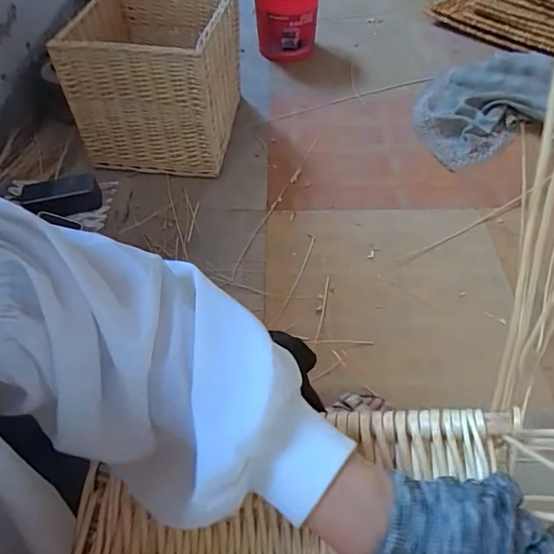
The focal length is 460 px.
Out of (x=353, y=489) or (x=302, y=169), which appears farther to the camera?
(x=302, y=169)

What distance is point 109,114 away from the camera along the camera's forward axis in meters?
1.297

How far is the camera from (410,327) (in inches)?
43.27

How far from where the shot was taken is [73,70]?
3.957ft

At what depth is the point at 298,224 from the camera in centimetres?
130.3

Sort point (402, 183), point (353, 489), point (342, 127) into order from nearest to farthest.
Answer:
point (353, 489), point (402, 183), point (342, 127)

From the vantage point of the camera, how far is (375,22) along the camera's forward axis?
2.216 metres

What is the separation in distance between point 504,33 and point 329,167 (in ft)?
4.296

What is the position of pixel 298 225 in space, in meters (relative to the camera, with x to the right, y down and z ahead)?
(0.060, -0.144, 1.301)

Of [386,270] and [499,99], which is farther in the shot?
[499,99]

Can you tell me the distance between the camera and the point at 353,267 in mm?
1207

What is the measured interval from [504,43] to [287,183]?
140.9 centimetres

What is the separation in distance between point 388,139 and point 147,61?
0.816 metres

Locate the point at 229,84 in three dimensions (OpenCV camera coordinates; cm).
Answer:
(-15.6, -63.5, 151.9)

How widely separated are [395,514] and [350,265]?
96.4 cm

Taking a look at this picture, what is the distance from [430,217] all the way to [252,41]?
120.2cm

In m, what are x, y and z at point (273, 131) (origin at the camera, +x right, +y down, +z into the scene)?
(-0.013, -0.495, 1.567)

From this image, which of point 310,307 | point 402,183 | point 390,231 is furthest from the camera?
point 402,183

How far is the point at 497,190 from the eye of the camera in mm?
1386

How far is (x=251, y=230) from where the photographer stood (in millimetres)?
1335

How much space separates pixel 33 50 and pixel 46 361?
166.4 cm

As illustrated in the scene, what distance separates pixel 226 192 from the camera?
1.433 metres

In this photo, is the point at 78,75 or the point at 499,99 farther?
the point at 499,99
